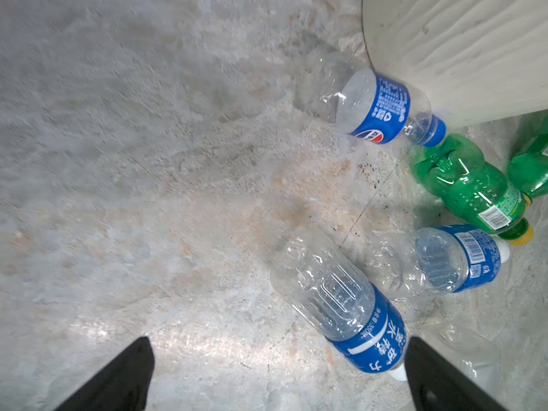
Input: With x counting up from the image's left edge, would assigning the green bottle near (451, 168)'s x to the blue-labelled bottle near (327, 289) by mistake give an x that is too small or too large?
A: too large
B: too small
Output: A: too large
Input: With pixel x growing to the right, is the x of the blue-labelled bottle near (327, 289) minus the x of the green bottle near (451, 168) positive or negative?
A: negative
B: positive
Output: A: negative
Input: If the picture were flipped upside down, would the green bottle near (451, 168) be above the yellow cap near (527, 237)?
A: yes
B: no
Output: B: no
